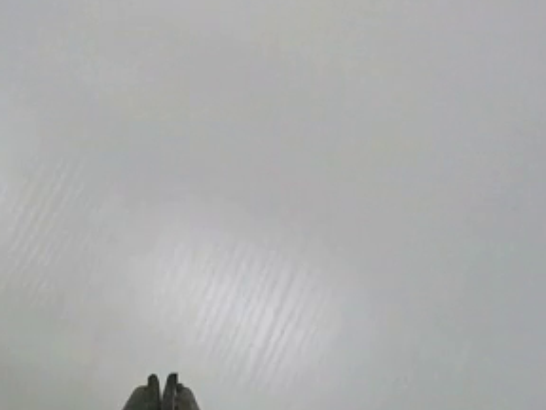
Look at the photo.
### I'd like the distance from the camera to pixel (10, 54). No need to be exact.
36cm from the camera.

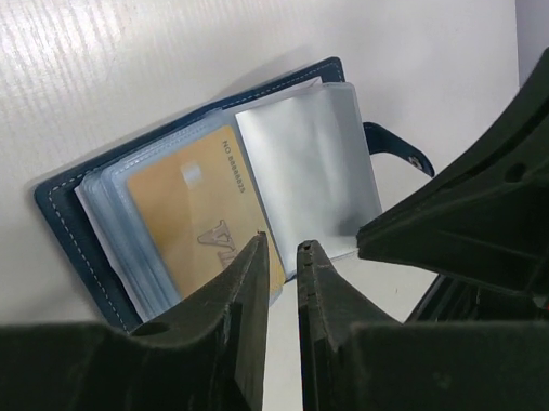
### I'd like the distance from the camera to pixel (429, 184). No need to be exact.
19cm from the camera.

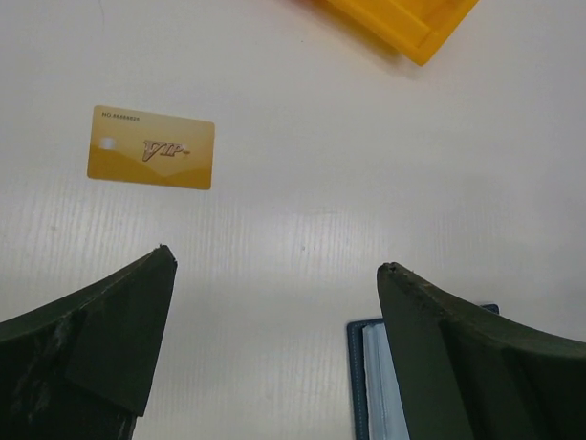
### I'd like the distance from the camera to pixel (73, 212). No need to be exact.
25cm from the camera.

